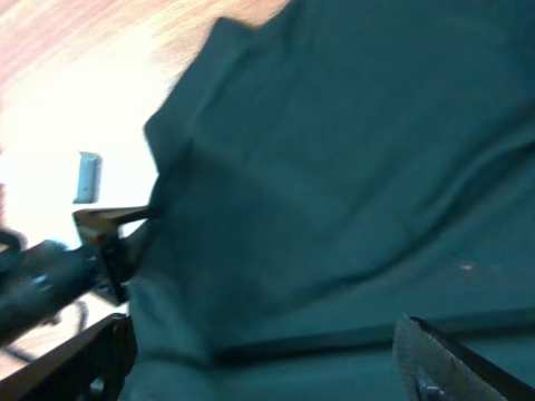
Which direction, left or right, aligns the end effector with the dark fabric seen at (385, 134)? Answer in a sentence. Answer: I'm going with right.
camera to the dark fabric seen at (385, 134) distance pls
(in cm) Tell me briefly. Answer: Somewhere near 29.5 centimeters.
